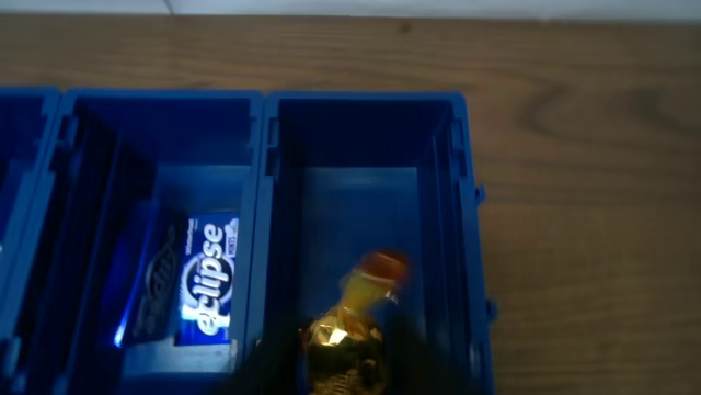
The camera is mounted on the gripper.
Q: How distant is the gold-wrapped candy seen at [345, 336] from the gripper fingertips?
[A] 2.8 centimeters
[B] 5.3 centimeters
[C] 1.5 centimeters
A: C
